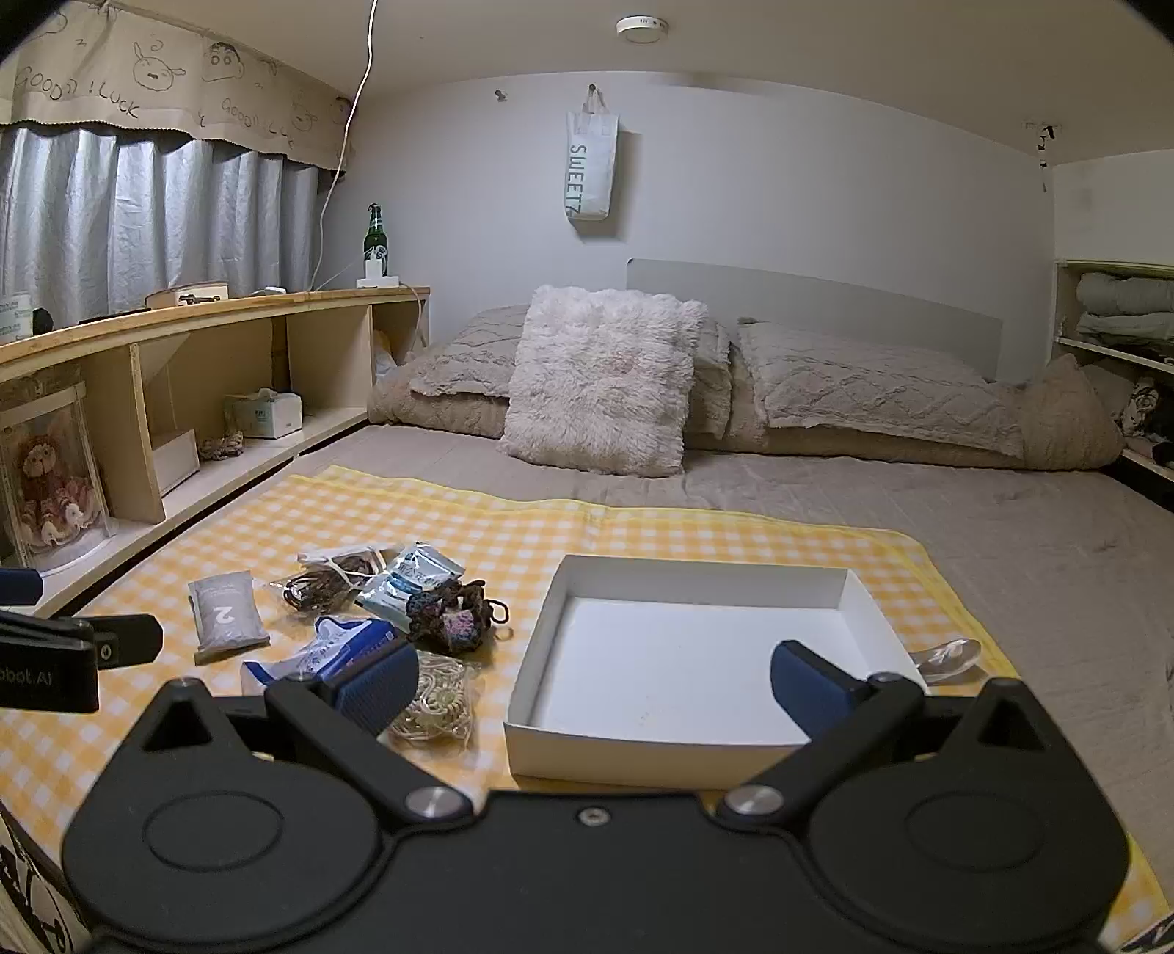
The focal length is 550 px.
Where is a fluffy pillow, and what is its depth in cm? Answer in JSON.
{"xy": [601, 382], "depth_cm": 97.3}
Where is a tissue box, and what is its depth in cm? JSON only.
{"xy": [266, 412], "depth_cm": 91.4}
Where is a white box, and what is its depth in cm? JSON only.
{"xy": [173, 452], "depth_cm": 67.2}
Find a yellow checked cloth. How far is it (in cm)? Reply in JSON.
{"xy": [511, 544], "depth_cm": 70.3}
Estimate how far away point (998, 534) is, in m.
0.744
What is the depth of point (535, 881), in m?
0.044
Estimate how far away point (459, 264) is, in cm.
138.1
